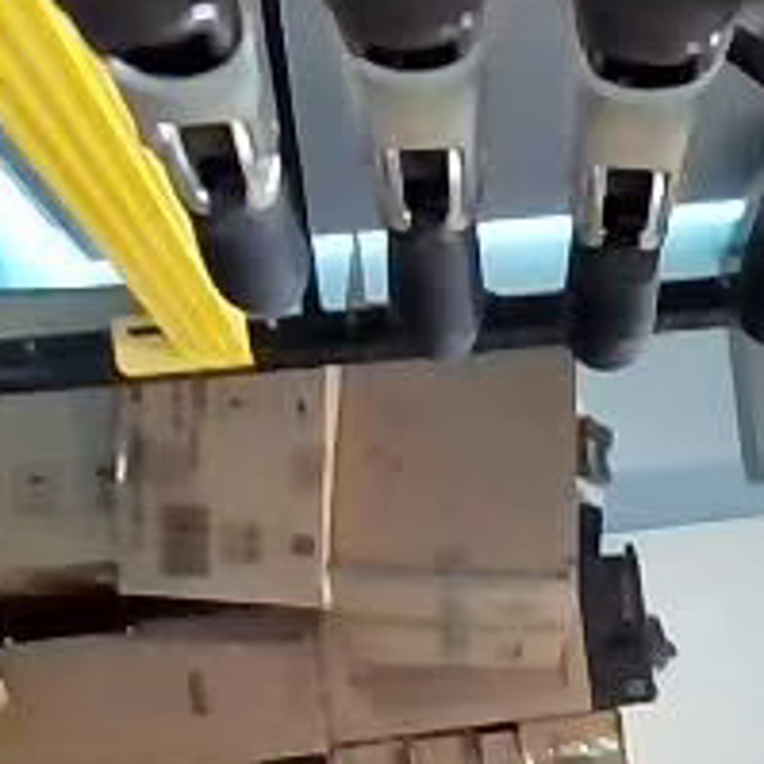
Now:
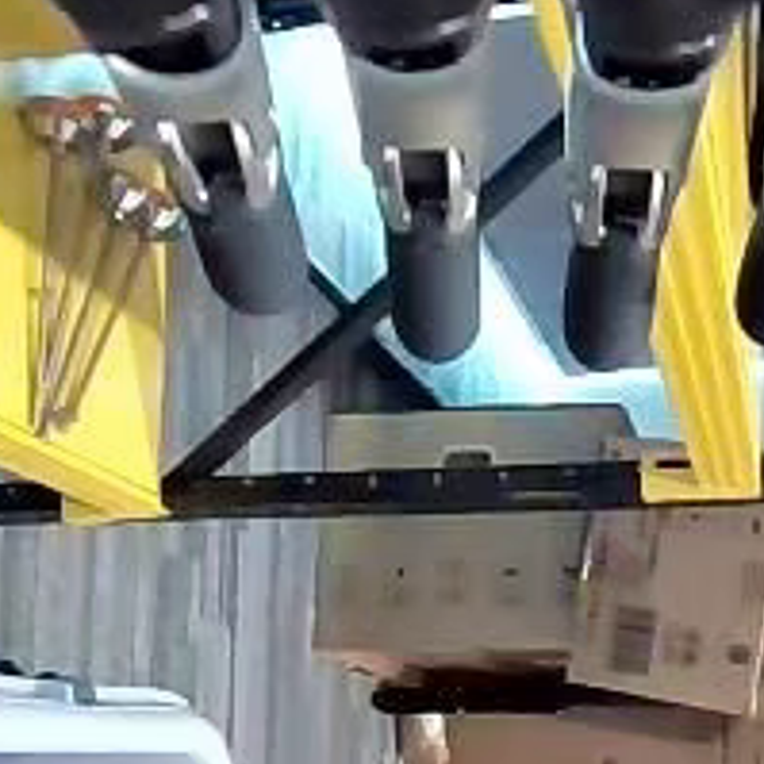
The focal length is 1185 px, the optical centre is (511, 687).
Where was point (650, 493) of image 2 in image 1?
[129, 366]
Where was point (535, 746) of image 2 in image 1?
[109, 670]
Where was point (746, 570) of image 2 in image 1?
[297, 456]
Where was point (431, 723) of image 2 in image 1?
out of view
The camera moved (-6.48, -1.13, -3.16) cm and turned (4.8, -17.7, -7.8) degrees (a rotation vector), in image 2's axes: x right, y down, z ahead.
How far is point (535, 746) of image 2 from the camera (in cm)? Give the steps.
In image 1: (109, 670)
Lens distortion: small
Without the rotation = (109, 670) rotated by (-4.8, 17.7, 7.8) degrees = (487, 741)
Parallax in x = 487 − 535 = -48 px
Pixels from centre = 487 − 511 = -24 px
Depth = (focal length × move right − pixels from centre × move ahead) ÷ parallax = (1185 × (-6.48) − (-24) × (-3.16)) ÷ (-48) = (-7678.8 − 75.84) ÷ (-48) = -7754.64 ÷ (-48) = 161.6 cm
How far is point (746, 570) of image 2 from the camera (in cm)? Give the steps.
In image 1: (297, 456)
Lens distortion: small
Without the rotation = (297, 456) rotated by (-4.8, 17.7, 7.8) degrees = (692, 557)
Parallax in x = 692 − 746 = -54 px
Pixels from centre = 692 − 511 = 181 px
Depth = (focal length × move right − pixels from centre × move ahead) ÷ parallax = (1185 × (-6.48) − 181 × (-3.16)) ÷ (-54) = (-7678.8 − (-571.96)) ÷ (-54) = -7106.84 ÷ (-54) = 131.6 cm
